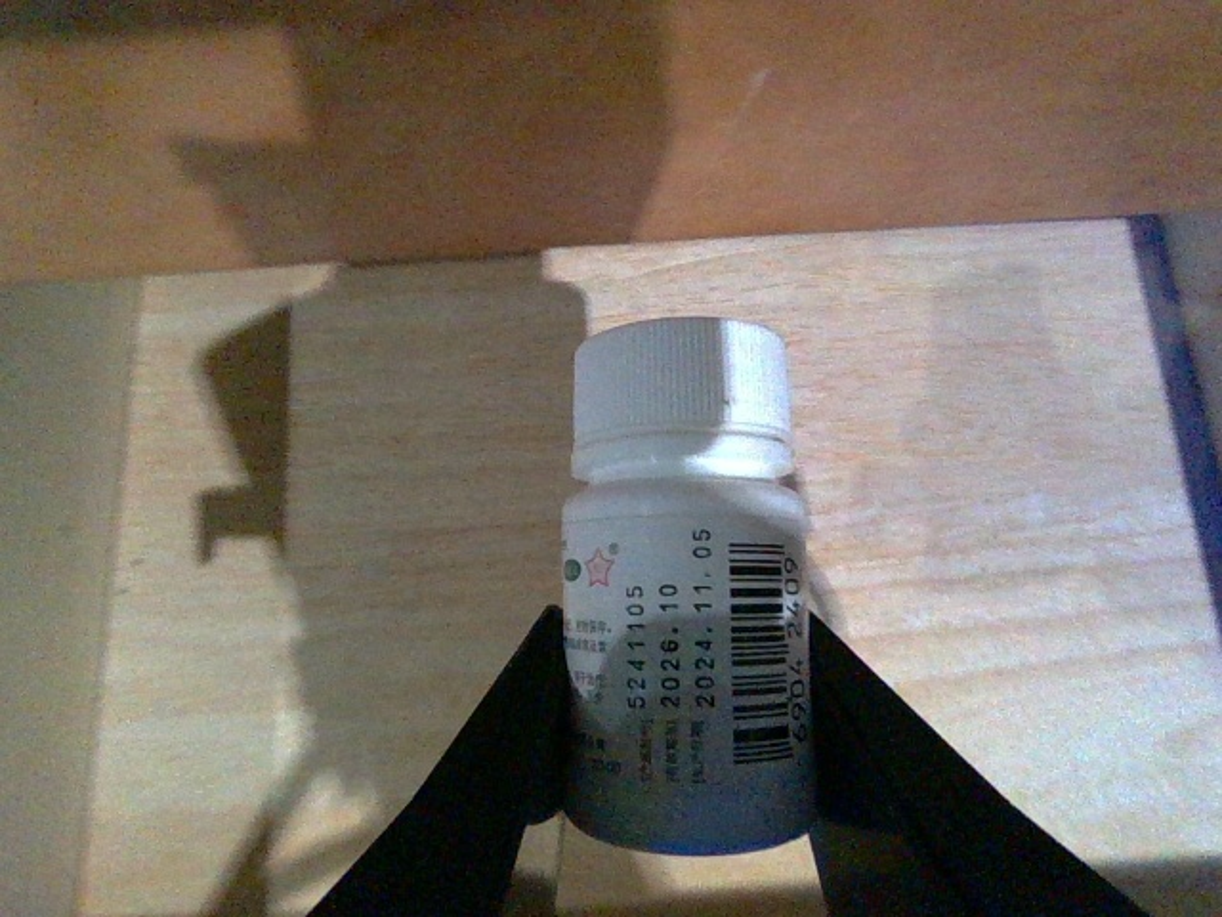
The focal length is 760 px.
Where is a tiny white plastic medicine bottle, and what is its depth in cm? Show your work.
Location: (684, 530)
Opposite edges: (684, 320), (689, 853)
Span in pixels = sqrt((689 - 684)**2 + (853 - 320)**2) = 533 px
Real span ~ 5.7 cm
Distance from the camera = focal length * real span / span in pixels = 760 * 5.7 / 533 = 8.1 cm
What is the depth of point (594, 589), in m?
0.085
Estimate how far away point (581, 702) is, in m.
0.084
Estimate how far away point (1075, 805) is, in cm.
19.2
